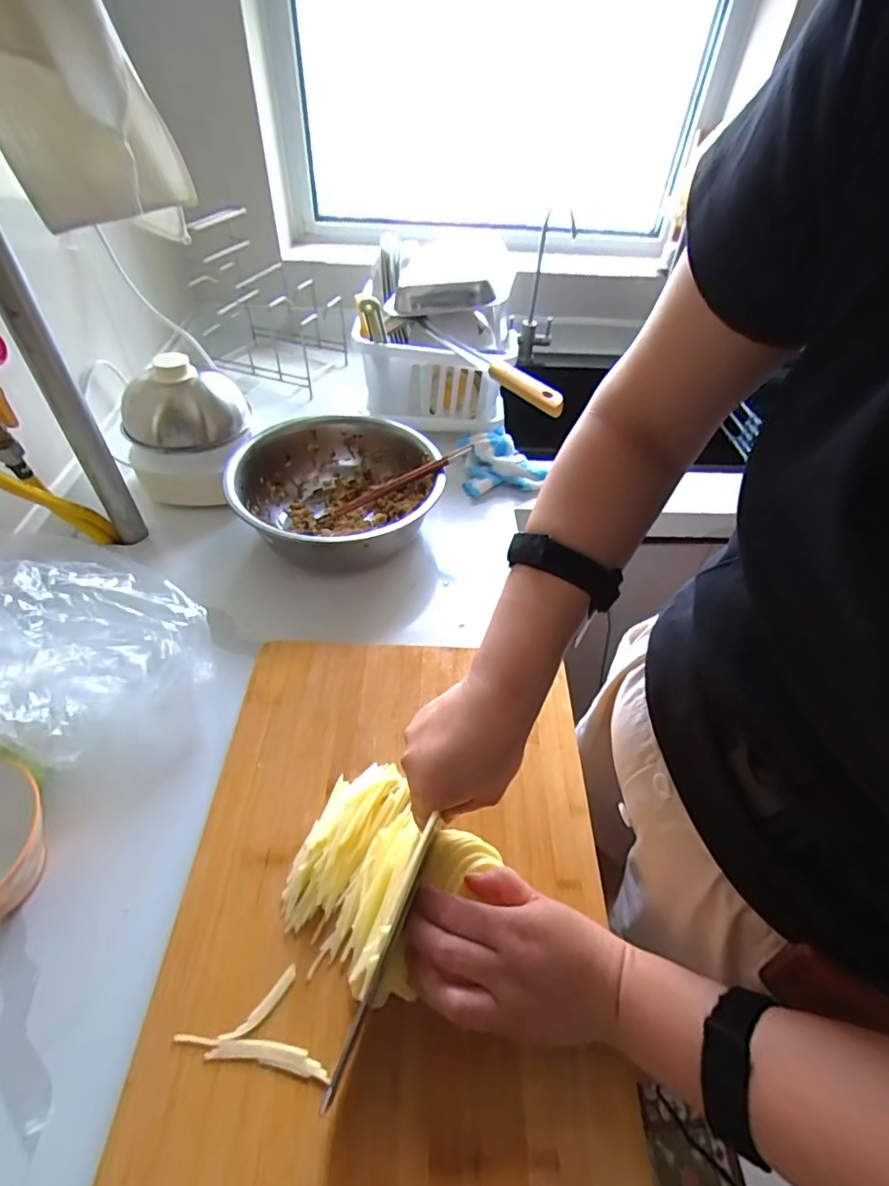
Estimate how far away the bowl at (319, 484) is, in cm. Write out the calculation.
Endpoints: (222, 485), (445, 485)
Physical size ≈ 29.1 cm
Size in the image = 445 - 222 = 223 px
Focal length ≈ 510 px
Distance from the camera = focal length · physical size / size in the image = 510 · 29.1 / 223 = 66.6 cm
